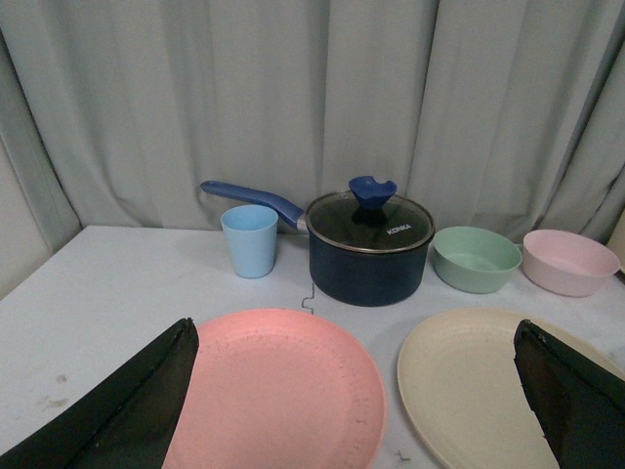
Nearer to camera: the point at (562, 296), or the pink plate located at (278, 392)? The closer one is the pink plate located at (278, 392).
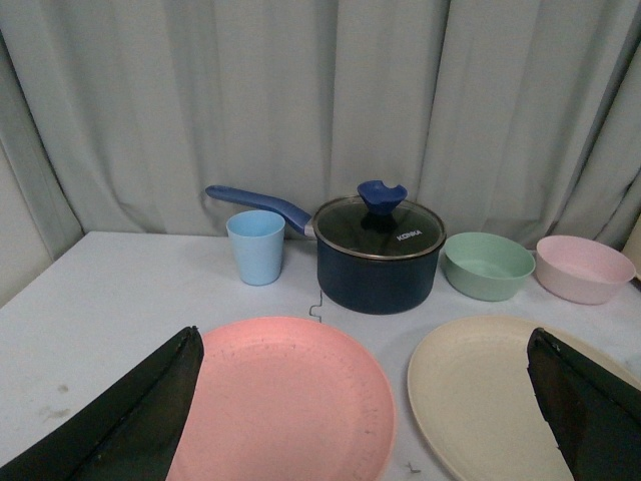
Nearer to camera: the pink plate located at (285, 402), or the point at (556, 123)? The closer one is the pink plate located at (285, 402).
